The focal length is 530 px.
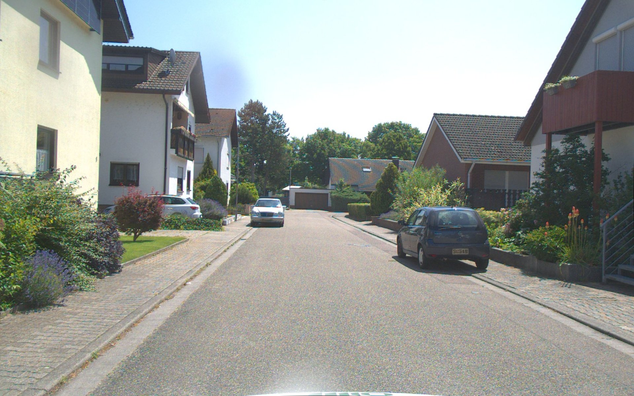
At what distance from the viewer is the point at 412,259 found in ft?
45.9

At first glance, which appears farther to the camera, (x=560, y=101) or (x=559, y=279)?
(x=560, y=101)

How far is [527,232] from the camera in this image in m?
12.4

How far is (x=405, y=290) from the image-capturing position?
8893 millimetres

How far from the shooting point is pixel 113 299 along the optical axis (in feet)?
24.8

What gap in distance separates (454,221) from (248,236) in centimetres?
1008

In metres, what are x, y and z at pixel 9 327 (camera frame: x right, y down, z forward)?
(-3.36, 1.36, 5.72)

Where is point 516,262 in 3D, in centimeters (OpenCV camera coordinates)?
(487, 161, 1339)

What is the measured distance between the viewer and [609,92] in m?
12.7

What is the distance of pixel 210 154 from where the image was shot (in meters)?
47.4

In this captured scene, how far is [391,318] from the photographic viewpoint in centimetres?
676

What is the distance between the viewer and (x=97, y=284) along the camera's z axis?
27.8ft

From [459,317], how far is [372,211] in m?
32.7

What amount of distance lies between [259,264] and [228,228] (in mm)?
13014

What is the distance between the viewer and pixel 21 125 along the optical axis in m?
12.4

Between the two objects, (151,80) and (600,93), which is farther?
(151,80)

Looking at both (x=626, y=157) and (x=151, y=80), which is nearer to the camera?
(x=626, y=157)

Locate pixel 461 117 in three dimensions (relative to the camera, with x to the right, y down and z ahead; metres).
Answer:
(8.16, -4.29, 31.26)

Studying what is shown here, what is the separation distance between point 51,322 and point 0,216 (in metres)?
1.24

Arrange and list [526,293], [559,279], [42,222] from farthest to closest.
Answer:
[559,279] → [526,293] → [42,222]

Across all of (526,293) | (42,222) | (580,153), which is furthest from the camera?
(580,153)

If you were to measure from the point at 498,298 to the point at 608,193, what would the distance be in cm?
498

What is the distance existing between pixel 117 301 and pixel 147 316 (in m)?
0.93
